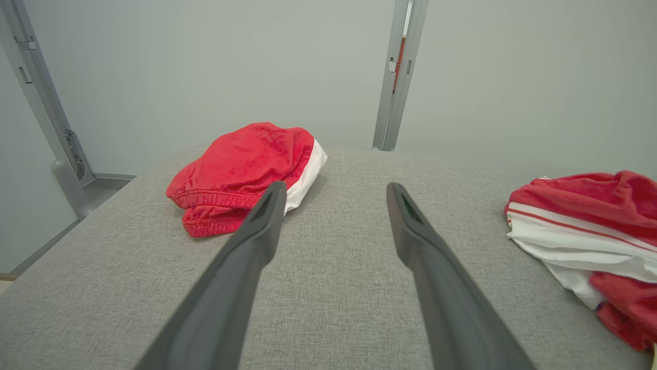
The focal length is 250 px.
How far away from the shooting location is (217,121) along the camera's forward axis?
761 millimetres

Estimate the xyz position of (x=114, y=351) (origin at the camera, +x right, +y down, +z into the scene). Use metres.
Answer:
(-0.150, 0.123, 0.167)

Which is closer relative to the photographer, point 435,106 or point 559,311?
point 559,311

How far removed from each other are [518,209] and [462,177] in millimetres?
117

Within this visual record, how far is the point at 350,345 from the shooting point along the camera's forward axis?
18.1 cm

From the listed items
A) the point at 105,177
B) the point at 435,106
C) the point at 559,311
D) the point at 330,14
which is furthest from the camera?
the point at 105,177

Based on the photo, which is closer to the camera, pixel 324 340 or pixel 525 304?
pixel 324 340

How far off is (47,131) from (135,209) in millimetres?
524

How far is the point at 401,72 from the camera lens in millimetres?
676

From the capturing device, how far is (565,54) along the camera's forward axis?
2.073 ft

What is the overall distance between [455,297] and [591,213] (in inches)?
11.10

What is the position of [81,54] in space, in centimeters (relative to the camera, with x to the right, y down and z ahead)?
(-69.1, -34.4, 66.6)

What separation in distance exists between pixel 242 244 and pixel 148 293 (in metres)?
0.19

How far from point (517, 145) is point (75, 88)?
1.35 metres

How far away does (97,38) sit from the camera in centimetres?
64.6

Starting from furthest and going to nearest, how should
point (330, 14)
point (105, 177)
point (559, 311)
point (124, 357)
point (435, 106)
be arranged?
point (105, 177)
point (435, 106)
point (330, 14)
point (559, 311)
point (124, 357)

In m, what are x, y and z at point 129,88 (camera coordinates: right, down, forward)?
(-0.582, -0.259, 0.716)

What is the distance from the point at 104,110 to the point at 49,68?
0.593ft

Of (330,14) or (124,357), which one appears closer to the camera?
(124,357)

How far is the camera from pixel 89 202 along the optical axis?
0.68 meters

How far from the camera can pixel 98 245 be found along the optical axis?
0.813 ft

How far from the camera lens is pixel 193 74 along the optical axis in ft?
2.27

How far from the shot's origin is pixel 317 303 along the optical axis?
20.3 centimetres
